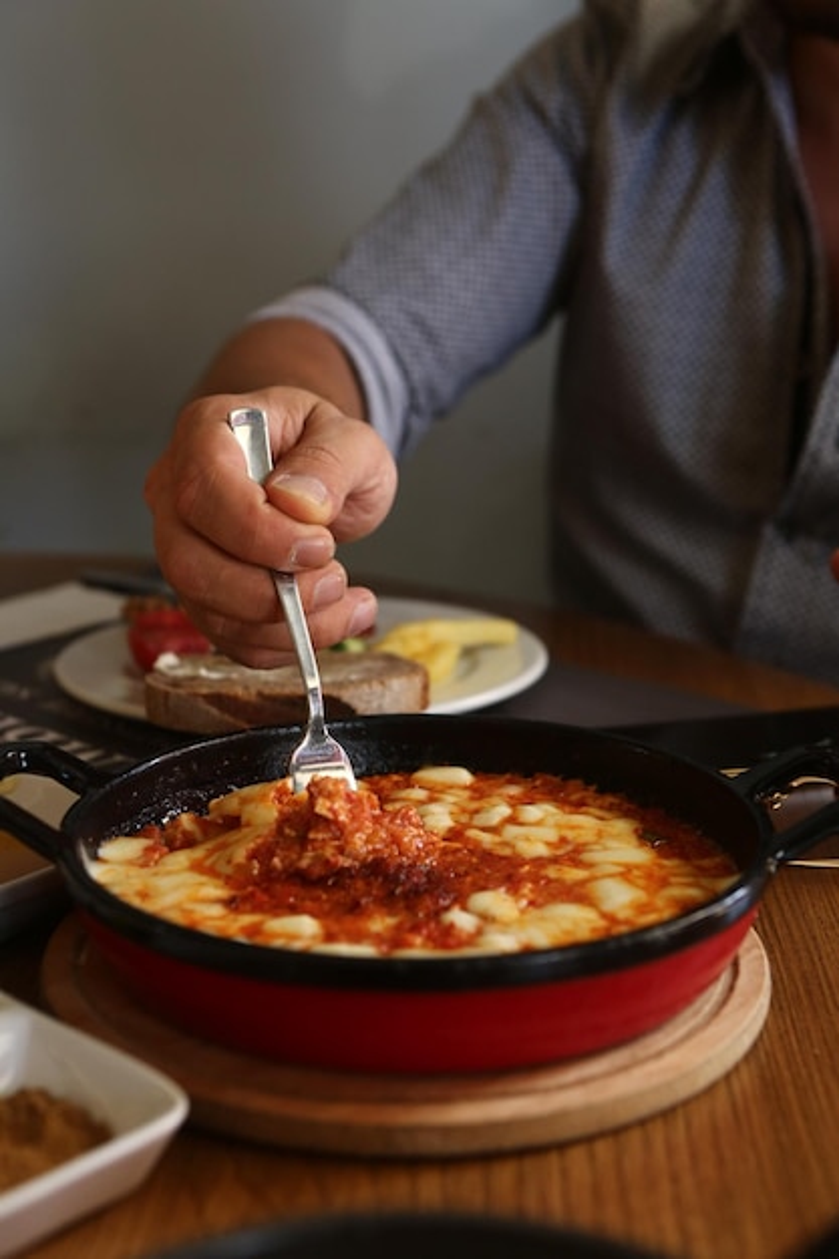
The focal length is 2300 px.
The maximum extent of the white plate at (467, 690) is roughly 7.8 in.
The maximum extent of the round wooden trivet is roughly 6.9 in.
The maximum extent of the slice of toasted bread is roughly 4.1 in.
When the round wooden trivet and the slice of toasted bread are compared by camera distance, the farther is the slice of toasted bread.
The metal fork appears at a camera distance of 29.4 in.
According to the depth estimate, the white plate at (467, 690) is 35.6 in from the camera.
